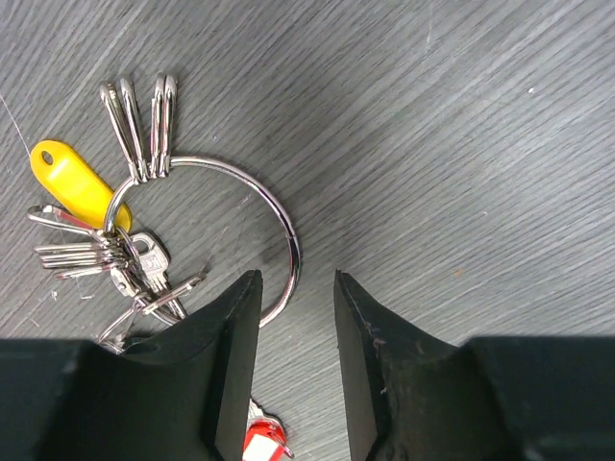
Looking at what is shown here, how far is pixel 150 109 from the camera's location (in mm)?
140

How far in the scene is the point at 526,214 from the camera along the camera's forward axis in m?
0.135

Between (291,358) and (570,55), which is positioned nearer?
(570,55)

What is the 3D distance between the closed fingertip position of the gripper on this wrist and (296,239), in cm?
1.6

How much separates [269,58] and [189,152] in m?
0.046

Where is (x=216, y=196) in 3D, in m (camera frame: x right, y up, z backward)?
(-0.034, 0.015, -0.150)

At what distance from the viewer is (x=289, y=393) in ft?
0.617

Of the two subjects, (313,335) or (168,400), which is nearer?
(168,400)

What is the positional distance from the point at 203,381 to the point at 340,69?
4.09 inches

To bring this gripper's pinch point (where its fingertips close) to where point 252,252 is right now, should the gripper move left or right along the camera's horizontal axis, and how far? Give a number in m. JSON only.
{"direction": "left", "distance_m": 0.019}

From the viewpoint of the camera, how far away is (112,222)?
15.6cm

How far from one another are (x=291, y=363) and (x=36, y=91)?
156mm

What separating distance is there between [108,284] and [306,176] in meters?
0.110

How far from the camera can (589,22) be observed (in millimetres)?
110

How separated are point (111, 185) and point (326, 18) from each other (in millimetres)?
106

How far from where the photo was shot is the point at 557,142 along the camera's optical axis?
0.124 meters

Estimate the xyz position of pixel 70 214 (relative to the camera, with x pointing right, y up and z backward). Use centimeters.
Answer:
(-10.0, 0.9, -16.2)

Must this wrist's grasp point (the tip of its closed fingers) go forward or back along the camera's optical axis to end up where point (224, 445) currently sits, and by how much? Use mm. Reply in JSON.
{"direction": "back", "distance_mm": 65}

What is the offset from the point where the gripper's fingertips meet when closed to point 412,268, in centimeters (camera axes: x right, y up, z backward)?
(4.6, 0.4, -0.1)

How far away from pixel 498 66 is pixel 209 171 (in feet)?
0.347

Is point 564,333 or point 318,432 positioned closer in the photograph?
point 564,333

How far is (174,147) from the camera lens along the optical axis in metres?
0.145

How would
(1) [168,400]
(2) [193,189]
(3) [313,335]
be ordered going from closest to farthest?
(1) [168,400], (2) [193,189], (3) [313,335]

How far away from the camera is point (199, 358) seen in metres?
0.066

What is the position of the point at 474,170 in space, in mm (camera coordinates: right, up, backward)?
(60, 22, -131)

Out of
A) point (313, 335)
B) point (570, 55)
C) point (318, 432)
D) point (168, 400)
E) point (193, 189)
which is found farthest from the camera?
point (318, 432)

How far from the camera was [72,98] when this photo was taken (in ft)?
0.468
